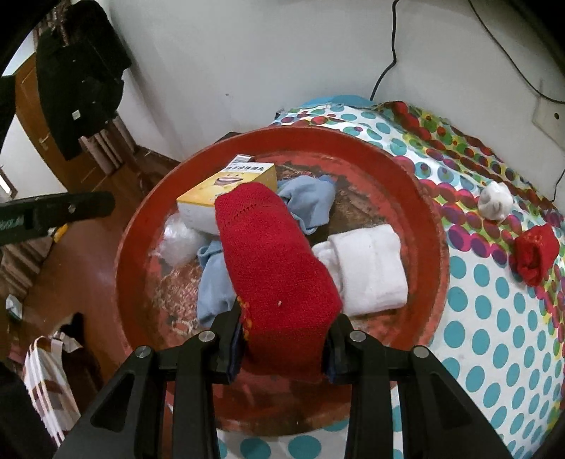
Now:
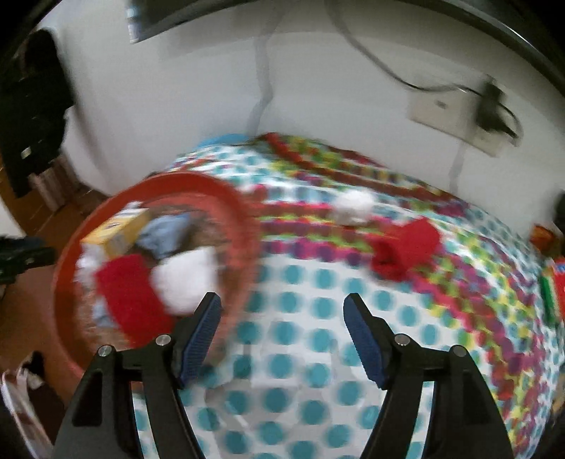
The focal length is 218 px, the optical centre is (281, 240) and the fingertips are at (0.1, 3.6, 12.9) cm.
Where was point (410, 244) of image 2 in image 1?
[547, 251]
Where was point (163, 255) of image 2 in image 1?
[311, 229]
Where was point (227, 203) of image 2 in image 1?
[368, 171]
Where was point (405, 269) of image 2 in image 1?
[542, 275]
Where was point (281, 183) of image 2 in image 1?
[424, 160]
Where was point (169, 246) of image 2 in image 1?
[320, 217]
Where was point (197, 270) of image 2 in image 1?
[385, 257]
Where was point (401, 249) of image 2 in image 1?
[543, 254]
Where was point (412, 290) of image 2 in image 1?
[536, 295]
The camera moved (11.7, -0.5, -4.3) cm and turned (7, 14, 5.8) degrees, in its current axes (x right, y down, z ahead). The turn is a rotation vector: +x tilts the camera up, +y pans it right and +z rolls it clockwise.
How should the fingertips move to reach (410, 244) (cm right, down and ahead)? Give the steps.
In image 1: (547, 251)
Lens distortion: too large to triangulate
Depth: about 19.4 cm
Right of the camera: about 13.1 cm
Down from the camera: about 0.5 cm
From the fingertips = (right, down, depth) - fingertips = (13.1, 0.5, 19.4) - (0.1, 3.6, 12.9) = (13.0, -3.1, 6.5) cm
Between the fingers? no
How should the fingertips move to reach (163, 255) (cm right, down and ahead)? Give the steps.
In image 1: (311, 229)
Lens distortion: too large to triangulate
Depth: about 22.9 cm
Right of the camera: about -14.0 cm
Down from the camera: about 1.8 cm
From the fingertips = (right, down, depth) - fingertips = (-14.0, 1.8, 22.9) - (0.1, 3.6, 12.9) = (-14.1, -1.8, 10.0) cm
Between the fingers? no
